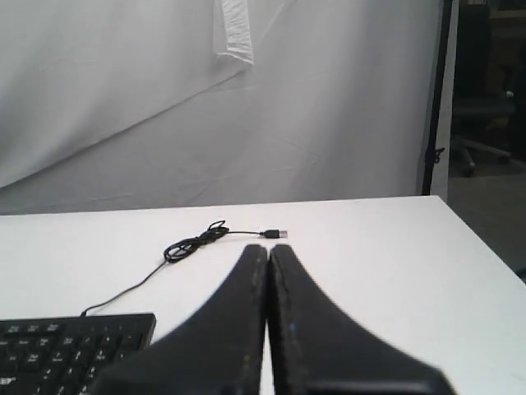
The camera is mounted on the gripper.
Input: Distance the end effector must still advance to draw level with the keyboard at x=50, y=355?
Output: 18.3 centimeters.
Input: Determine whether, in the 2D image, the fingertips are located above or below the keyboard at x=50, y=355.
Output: Above.
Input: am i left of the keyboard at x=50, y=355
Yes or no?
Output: No.
